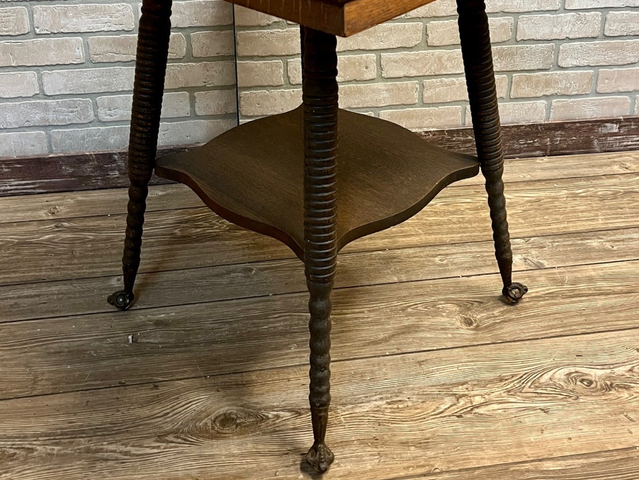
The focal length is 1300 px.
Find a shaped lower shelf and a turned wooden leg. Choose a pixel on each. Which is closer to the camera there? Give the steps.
Shaped lower shelf: pixel (277, 169), depth ≈ 214.1 cm
Turned wooden leg: pixel (320, 220), depth ≈ 184.5 cm
Compare the depths: 184.5 < 214.1
Closer to the camera: turned wooden leg
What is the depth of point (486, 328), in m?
2.252
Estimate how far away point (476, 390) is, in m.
2.103
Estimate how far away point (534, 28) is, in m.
2.701
